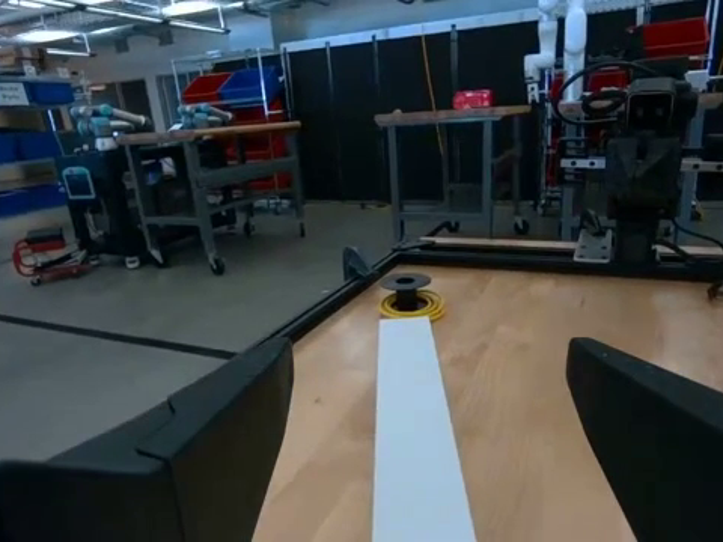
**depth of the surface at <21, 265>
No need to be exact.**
Around 3.2m.

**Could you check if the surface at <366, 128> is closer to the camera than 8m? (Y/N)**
Y

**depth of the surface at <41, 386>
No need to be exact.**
Maybe 1.9m.

